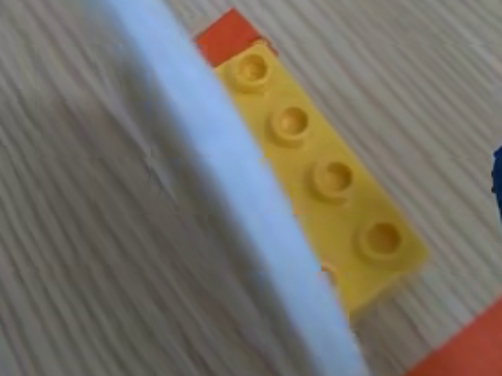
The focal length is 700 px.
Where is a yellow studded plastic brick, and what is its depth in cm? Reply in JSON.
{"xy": [364, 243], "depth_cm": 13.9}
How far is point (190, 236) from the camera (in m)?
0.17
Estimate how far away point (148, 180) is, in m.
0.17
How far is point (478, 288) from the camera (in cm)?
15.5
